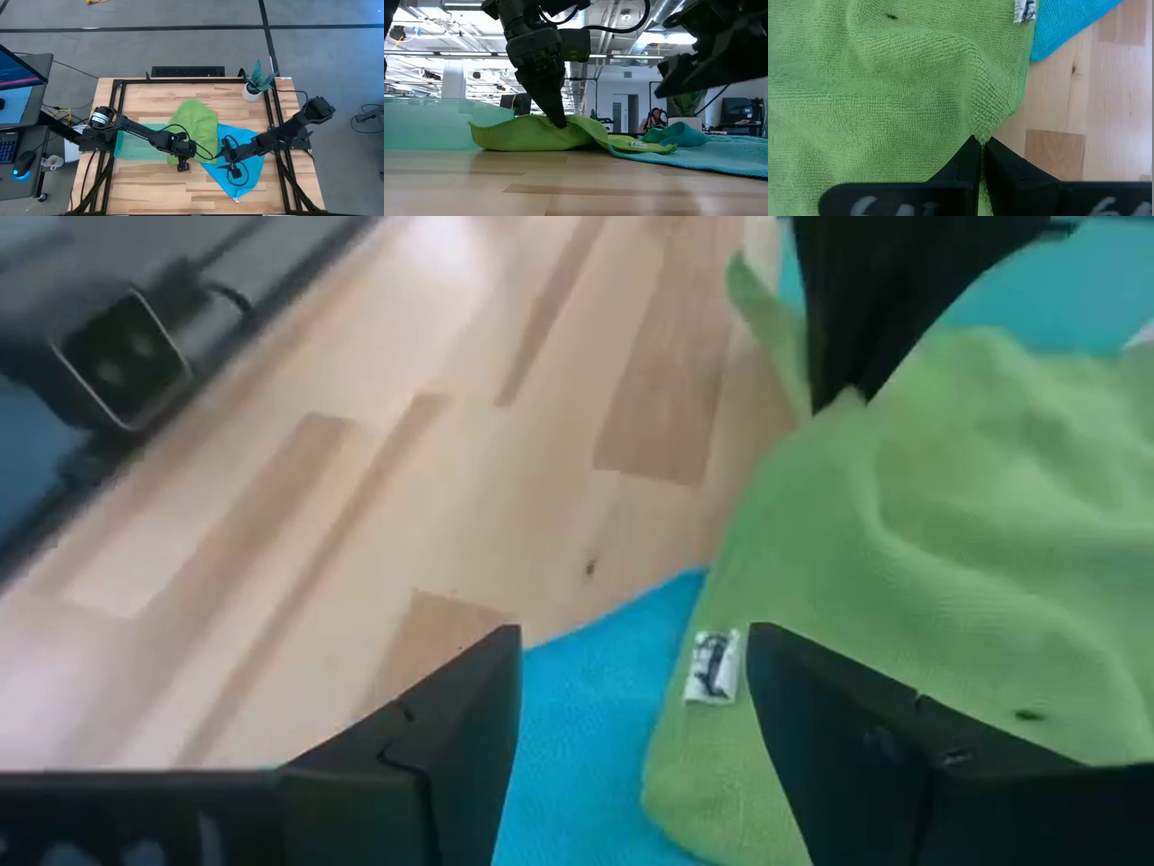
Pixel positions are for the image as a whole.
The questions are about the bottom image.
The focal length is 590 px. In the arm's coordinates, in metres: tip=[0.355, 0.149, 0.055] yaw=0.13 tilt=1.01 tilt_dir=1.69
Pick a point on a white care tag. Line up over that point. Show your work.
White care tag: at (715, 667)
Where the gripper would land: (608, 762)
Gap right in the image ≈ 0.032 m
Gap up in the image ≈ 0.026 m
Image right, in the arm's axes = (cos(yaw), sin(yaw)) = (cos(0.13), sin(0.13)) = (0.992, 0.130)
Image up, in the arm's axes = (-sin(yaw), cos(yaw)) = (-0.130, 0.992)
Move = gap right * image right + gap up * image up = 0.032 * (0.992, 0.130) + 0.026 * (-0.130, 0.992) = (0.028, 0.030) m
New position = tip + move = (0.355, 0.149) + (0.028, 0.030) = (0.383, 0.179) m
Distance to move = sqrt(0.028^2 + 0.030^2) = 0.041 m
Lined up before moving (within 0.02 m)? 0.041 >= 0.02, so no
